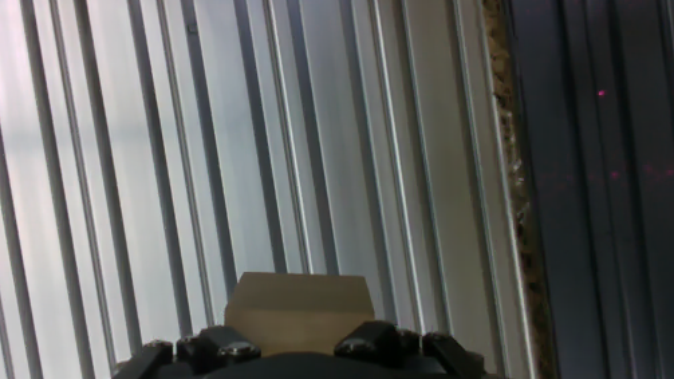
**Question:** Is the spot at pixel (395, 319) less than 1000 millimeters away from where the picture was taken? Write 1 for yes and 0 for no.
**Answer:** 1

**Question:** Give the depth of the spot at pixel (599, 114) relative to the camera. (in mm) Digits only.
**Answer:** 476

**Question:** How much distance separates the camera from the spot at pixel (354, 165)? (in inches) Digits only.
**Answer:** 18.4

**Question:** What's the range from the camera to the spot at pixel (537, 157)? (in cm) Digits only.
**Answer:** 47.5

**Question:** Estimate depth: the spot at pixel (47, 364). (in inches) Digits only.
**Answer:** 18.3

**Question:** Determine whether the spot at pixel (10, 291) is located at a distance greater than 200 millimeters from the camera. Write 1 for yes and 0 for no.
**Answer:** 1

